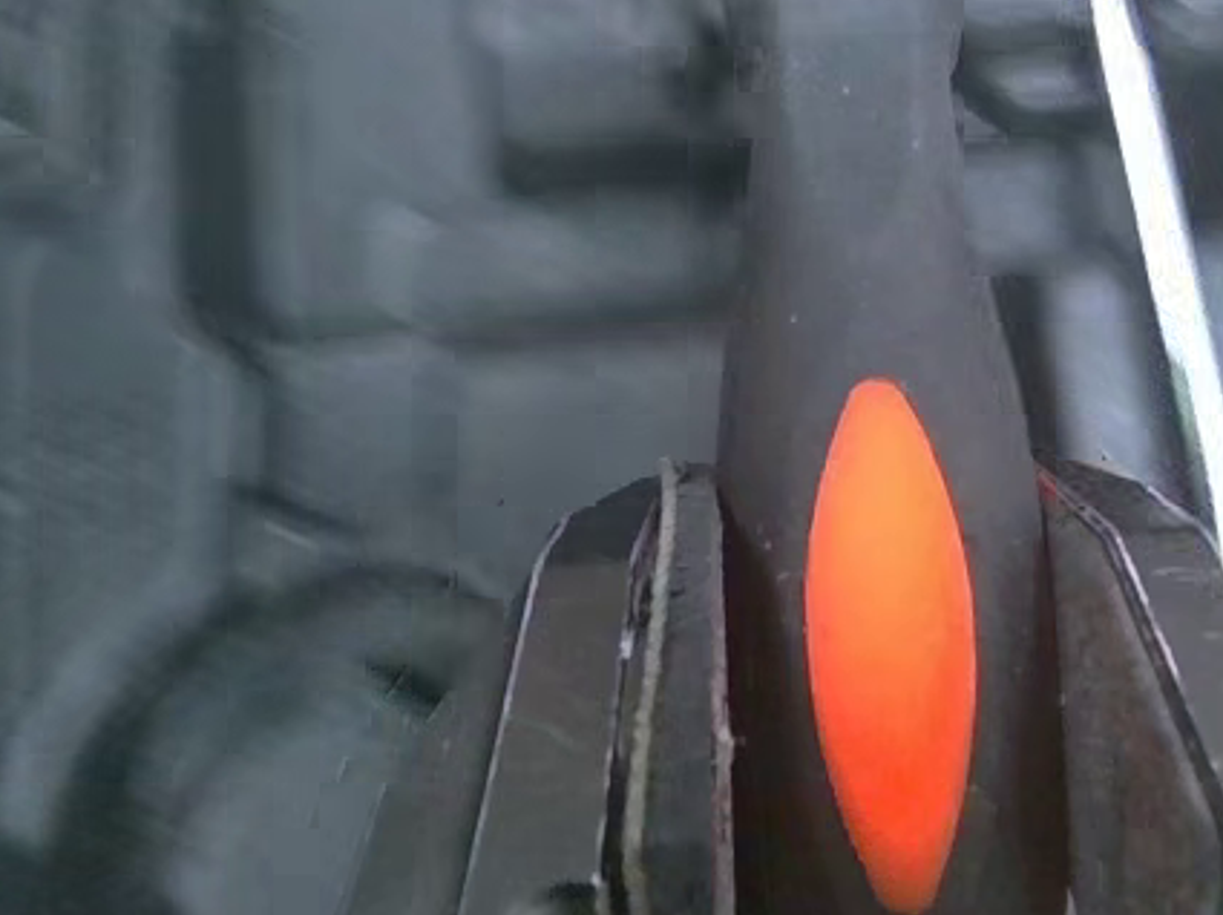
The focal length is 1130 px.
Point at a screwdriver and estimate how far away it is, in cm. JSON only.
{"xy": [887, 631], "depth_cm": 7.0}
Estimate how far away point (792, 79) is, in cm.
7.8
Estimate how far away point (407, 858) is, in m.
0.055
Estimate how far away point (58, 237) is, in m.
0.119
